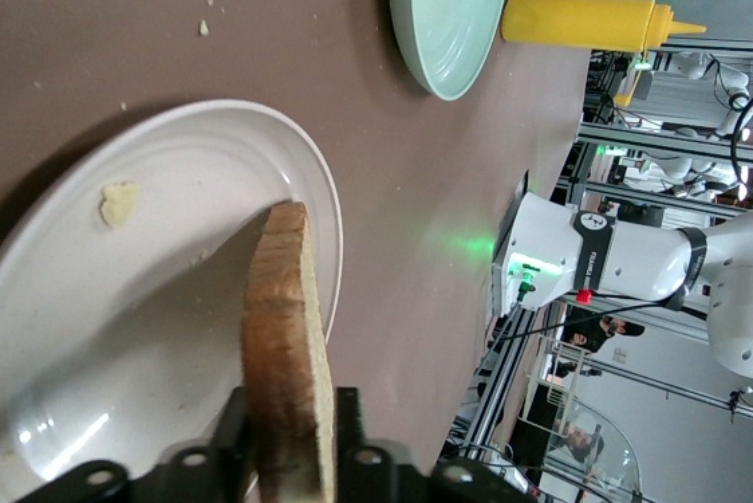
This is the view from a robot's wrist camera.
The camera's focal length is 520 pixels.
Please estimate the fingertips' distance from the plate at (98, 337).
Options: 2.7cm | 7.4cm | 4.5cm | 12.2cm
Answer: 7.4cm
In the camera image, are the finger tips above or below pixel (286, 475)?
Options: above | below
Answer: above
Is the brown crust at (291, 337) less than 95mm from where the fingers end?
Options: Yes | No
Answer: Yes
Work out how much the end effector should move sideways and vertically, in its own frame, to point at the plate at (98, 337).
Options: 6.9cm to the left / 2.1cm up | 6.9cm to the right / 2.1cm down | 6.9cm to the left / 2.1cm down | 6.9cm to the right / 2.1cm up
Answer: 6.9cm to the left / 2.1cm up
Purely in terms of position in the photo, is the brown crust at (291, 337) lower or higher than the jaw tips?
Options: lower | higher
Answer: higher
